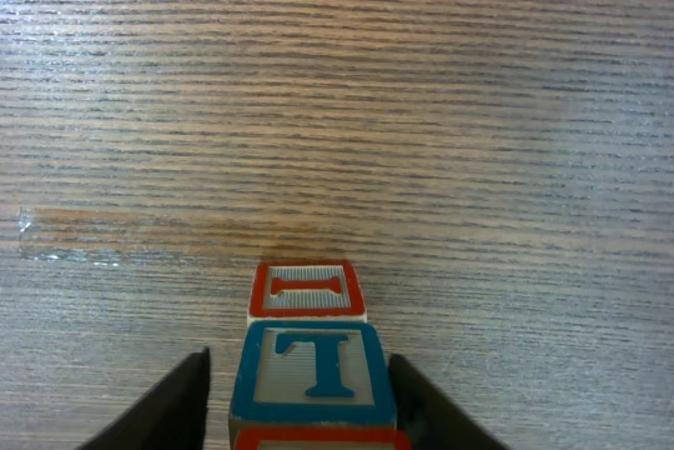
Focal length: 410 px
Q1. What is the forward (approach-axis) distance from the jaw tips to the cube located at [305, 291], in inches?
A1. 0.8 in

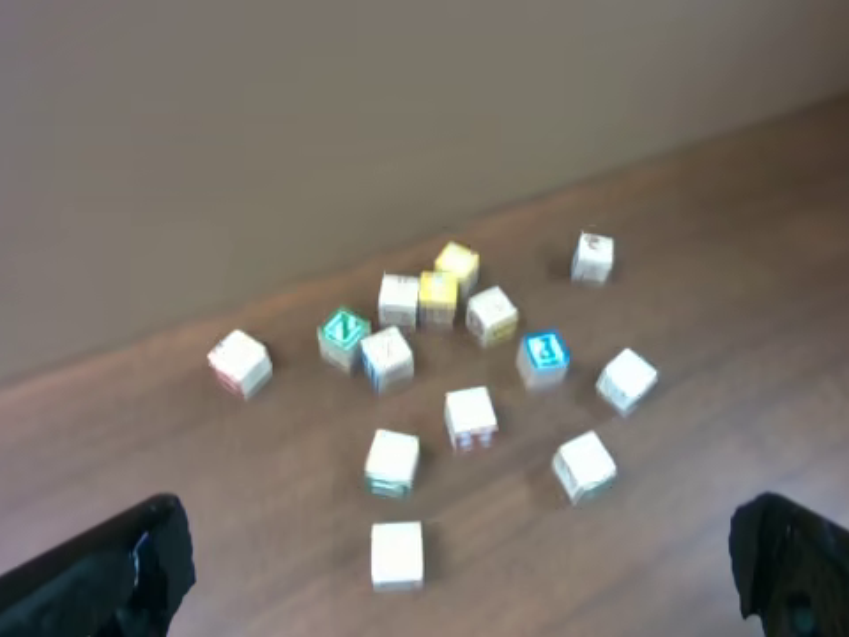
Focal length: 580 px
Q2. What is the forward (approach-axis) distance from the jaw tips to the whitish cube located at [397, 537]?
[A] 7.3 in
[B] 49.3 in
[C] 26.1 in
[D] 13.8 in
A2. [A] 7.3 in

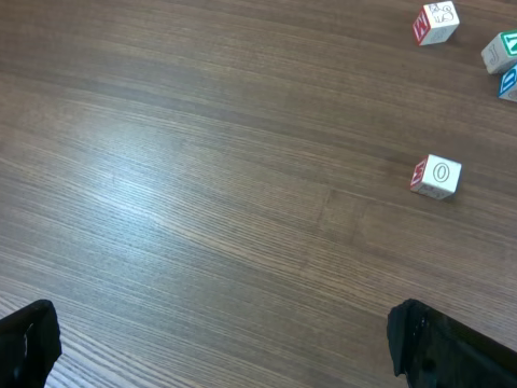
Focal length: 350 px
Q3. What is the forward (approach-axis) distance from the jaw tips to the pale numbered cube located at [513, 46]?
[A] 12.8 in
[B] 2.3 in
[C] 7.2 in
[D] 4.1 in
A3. [A] 12.8 in

